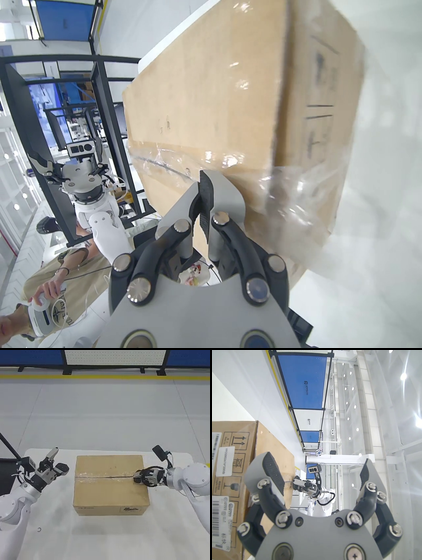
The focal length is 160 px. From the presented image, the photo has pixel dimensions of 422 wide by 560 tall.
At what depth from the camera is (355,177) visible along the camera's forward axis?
18.5 cm

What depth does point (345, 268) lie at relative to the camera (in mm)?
224

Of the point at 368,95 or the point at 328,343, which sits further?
the point at 328,343

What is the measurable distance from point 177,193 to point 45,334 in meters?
1.009

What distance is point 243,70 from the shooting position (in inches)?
3.51

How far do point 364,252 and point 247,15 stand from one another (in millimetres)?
293

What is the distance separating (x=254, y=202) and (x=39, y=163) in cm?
36.4

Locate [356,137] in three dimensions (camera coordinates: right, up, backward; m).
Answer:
(0.173, 0.044, -0.172)

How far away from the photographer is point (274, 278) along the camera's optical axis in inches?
2.52

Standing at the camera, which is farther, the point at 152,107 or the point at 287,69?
the point at 152,107

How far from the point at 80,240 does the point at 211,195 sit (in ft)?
2.997

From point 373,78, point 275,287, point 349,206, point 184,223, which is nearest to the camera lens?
point 275,287

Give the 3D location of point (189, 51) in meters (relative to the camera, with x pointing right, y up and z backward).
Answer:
(-0.013, 0.095, -0.118)

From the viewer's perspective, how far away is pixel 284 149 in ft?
0.298

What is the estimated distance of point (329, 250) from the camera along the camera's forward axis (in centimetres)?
23.7

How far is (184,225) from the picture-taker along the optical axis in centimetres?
8.2

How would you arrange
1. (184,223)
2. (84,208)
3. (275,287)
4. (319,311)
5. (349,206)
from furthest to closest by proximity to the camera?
(84,208), (319,311), (349,206), (184,223), (275,287)

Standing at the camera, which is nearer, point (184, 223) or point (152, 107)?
point (184, 223)

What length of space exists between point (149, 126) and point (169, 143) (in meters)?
0.057

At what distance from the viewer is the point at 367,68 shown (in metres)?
0.145

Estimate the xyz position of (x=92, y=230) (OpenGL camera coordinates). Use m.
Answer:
(-0.310, -0.152, -0.428)

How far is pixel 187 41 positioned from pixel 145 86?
0.341 ft

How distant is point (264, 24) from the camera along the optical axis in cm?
7.4
